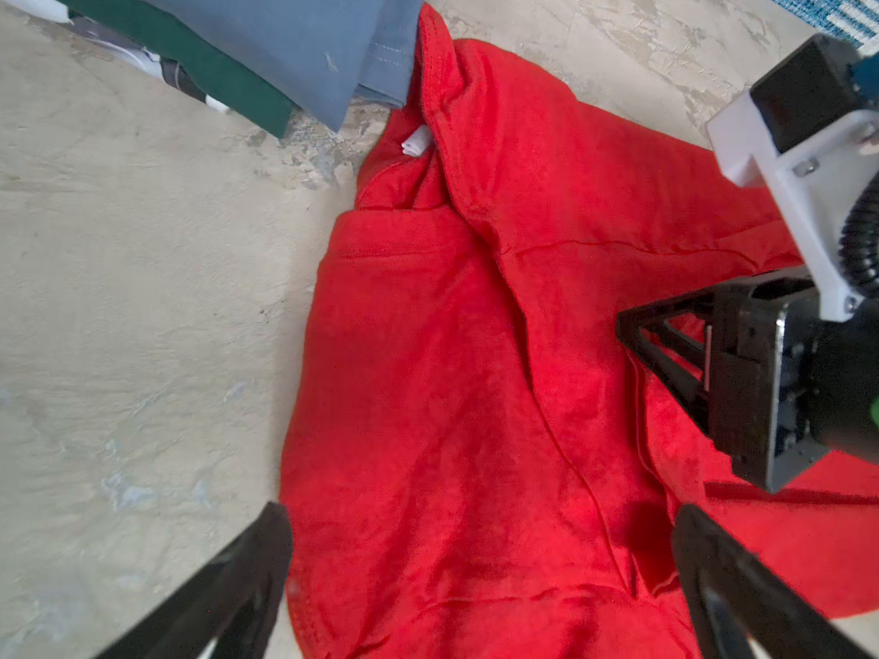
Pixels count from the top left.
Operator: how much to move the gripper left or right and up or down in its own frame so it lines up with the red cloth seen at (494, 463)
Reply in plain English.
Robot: Go 5mm right and 62mm down.
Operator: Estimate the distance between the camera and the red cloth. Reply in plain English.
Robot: Depth: 186mm.
